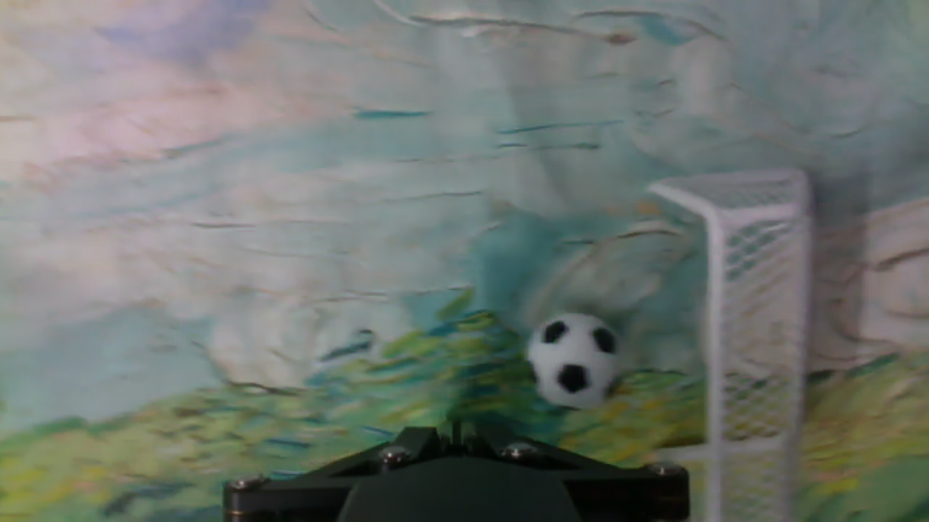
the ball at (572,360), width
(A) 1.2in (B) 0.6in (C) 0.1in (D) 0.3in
(A) 1.2in
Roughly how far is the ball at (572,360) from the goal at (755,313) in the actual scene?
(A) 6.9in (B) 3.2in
(B) 3.2in
